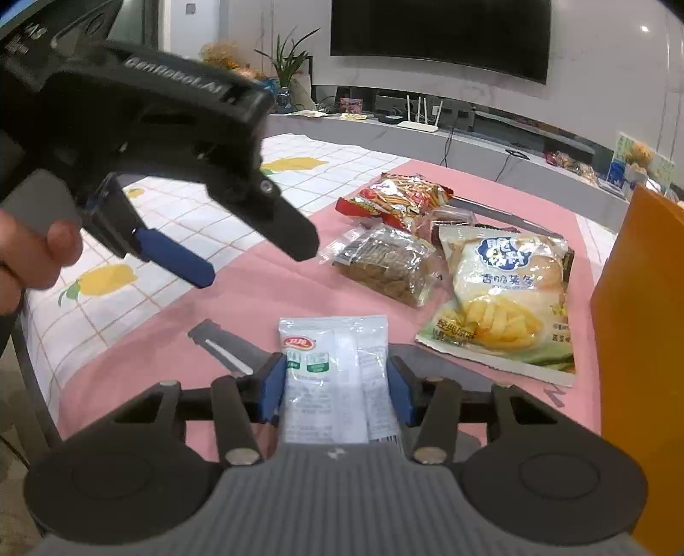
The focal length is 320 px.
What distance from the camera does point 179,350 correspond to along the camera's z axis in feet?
0.579

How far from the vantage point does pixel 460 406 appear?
7.6 centimetres

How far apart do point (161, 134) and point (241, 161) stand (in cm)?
3.0

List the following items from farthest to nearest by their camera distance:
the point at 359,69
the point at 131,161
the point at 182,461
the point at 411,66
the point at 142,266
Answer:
the point at 359,69 > the point at 411,66 > the point at 142,266 > the point at 131,161 > the point at 182,461

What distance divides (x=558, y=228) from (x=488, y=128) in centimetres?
140.4

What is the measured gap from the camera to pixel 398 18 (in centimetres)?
118.9

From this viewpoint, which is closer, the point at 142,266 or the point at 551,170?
the point at 142,266

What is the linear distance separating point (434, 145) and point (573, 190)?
68.8 cm

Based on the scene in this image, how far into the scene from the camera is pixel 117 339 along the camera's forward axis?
0.177 metres

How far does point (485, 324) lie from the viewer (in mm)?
162

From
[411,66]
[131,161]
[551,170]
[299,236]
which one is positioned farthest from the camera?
[411,66]

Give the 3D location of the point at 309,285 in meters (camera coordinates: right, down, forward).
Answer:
(-0.020, -0.003, 0.230)

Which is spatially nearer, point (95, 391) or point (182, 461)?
point (182, 461)

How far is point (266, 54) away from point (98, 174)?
230.0 centimetres

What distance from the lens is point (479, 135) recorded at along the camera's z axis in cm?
141.2

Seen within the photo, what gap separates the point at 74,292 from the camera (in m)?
0.213

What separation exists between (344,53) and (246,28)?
3.180 ft

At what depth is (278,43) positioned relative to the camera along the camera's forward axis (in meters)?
1.510

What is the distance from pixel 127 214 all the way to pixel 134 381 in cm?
9.5

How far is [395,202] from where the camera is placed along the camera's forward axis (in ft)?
0.880

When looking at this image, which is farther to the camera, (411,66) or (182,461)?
(411,66)

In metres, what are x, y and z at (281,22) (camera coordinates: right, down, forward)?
(-0.382, -1.790, 1.573)

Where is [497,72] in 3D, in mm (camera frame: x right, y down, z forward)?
(789, -1069, 1172)
